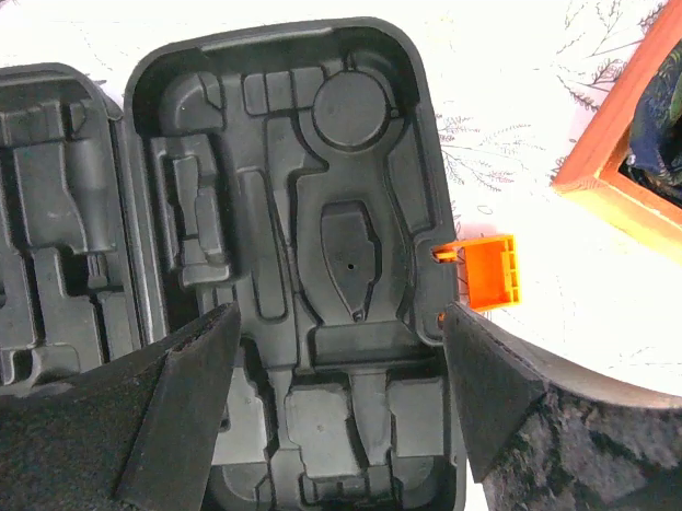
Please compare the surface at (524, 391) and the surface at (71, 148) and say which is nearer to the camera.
the surface at (524, 391)
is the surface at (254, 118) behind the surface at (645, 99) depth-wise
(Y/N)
Y
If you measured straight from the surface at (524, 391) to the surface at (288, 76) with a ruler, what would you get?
around 192 millimeters
